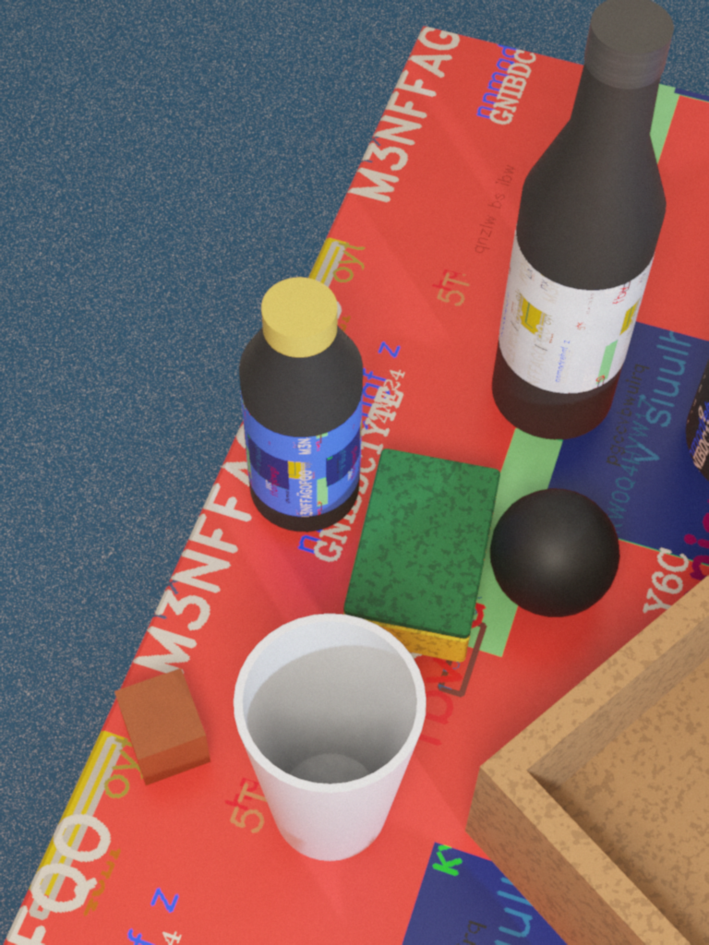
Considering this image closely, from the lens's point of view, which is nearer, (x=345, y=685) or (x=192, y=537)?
(x=345, y=685)

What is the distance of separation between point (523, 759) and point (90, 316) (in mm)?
1158

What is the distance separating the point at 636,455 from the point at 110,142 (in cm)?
118.7

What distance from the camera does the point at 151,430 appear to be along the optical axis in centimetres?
155.4

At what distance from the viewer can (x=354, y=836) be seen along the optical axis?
585mm

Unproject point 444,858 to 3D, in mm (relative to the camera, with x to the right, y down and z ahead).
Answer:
(37, 159, 617)

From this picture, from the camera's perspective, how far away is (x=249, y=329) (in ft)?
5.326

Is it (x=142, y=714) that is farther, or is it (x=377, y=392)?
(x=377, y=392)

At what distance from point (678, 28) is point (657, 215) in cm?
137.5

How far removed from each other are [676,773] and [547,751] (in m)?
0.098

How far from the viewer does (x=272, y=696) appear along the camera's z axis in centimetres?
57.3

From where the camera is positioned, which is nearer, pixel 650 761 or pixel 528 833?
pixel 528 833

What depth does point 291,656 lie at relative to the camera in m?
0.563

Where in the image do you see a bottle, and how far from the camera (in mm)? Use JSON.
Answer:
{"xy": [586, 234], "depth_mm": 602}

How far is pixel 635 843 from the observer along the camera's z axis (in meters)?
0.618

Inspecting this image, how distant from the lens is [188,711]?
2.024 feet

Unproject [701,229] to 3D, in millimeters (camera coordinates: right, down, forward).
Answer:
(184, -129, 796)

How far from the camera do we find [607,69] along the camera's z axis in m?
0.546

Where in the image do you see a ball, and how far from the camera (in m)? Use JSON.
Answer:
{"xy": [555, 553], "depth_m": 0.632}
